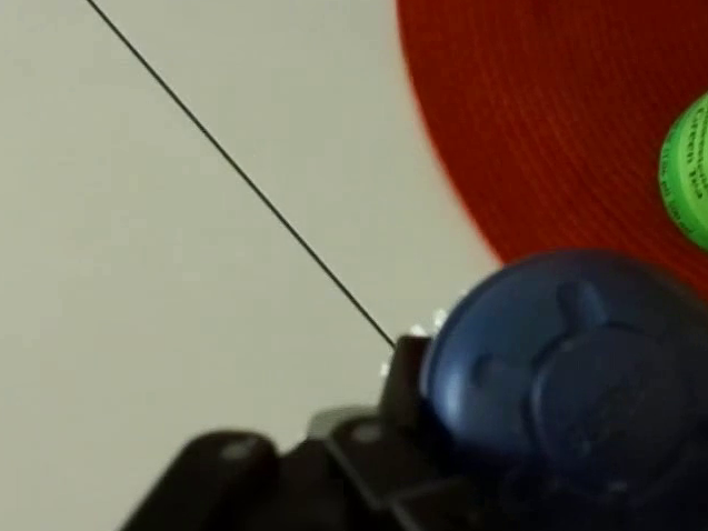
In this image, the depth of point (x=646, y=119) is roughly 31.1 centimeters.
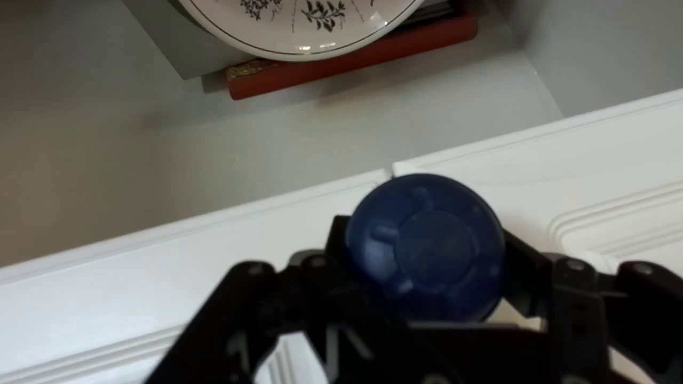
In this image, the depth of point (x=578, y=170) is roughly 22.3 centimeters.
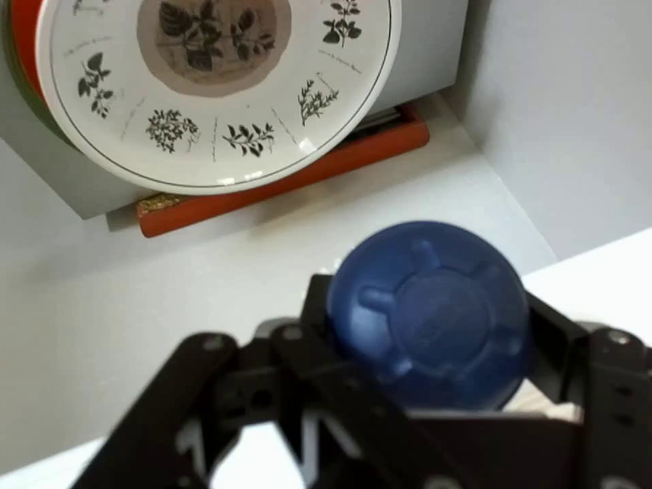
In this image, the depth of point (x=586, y=309) is roughly 27.0 centimeters.
